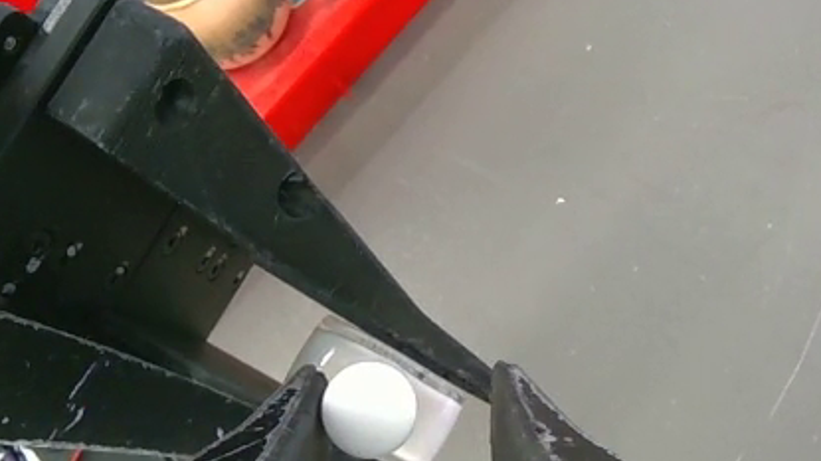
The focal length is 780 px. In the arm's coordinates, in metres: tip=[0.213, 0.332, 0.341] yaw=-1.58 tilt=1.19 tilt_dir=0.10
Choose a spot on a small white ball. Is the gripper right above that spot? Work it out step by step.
Small white ball: pixel (372, 400)
Going straight down, the gripper lands at: (411, 378)
Offset right in the picture ≈ -0.001 m
Offset up in the picture ≈ -0.007 m
Picture right, in the arm's axes = (cos(yaw), sin(yaw)) = (cos(-1.58), sin(-1.58)) = (-0.009, -1.000)
Picture up, in the arm's axes = (-sin(yaw), cos(yaw)) = (1.000, -0.009)
Move = offset right * picture right + offset up * picture up = -0.001 * (-0.009, -1.000) + (-0.007) * (1.000, -0.009) = (-0.007, 0.001) m
New position = tip + move = (0.213, 0.332) + (-0.007, 0.001) = (0.206, 0.333) m
Distance to move = sqrt((-0.007)^2 + 0.001^2) = 0.007 m
Lined up (within 0.02 m)? 0.007 < 0.02, so yes
